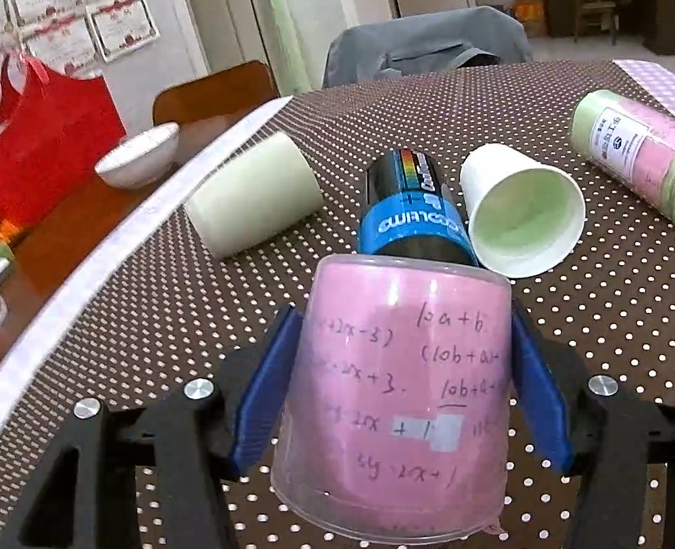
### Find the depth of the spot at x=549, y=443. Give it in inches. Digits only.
2.8

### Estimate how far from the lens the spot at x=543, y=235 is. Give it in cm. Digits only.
23.5

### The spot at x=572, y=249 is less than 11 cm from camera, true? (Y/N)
N

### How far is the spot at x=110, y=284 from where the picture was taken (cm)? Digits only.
38.2

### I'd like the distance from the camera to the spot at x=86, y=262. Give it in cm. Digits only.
44.1

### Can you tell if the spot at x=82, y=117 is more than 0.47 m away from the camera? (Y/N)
Y

